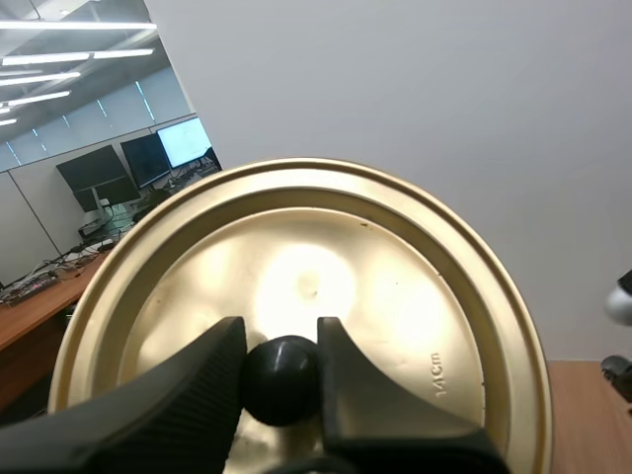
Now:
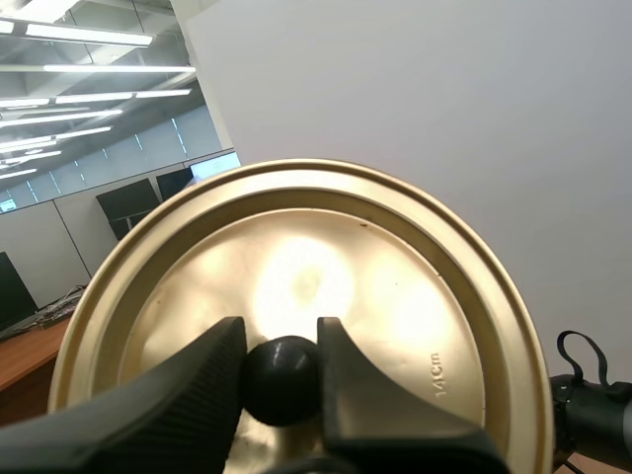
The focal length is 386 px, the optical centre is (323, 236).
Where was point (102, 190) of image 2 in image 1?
[62, 158]
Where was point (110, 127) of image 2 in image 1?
[68, 92]
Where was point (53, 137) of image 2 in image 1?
[5, 104]
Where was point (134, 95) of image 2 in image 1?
[91, 55]
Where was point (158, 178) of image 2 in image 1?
[123, 144]
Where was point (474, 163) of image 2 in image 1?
[449, 108]
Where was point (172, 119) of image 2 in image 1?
[136, 83]
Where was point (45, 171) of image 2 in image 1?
[2, 141]
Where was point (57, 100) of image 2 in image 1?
[5, 61]
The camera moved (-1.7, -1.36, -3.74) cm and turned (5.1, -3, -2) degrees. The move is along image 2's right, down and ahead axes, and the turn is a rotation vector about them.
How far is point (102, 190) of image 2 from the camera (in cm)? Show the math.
Match in image 1: (62, 158)
Lens distortion: small
With the camera's turn undone = (62, 158) rotated by (-5.1, 3, 2) degrees = (96, 187)
Parallax in x = 96 − 102 = -6 px, too small to triangulate
Estimated depth ≈ 253.0 cm
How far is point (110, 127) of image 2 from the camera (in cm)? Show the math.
Match in image 1: (68, 92)
Lens distortion: small
With the camera's turn undone = (68, 92) rotated by (-5.1, 3, 2) degrees = (107, 126)
Parallax in x = 107 − 110 = -3 px, too small to triangulate
Estimated depth ≈ 442.0 cm
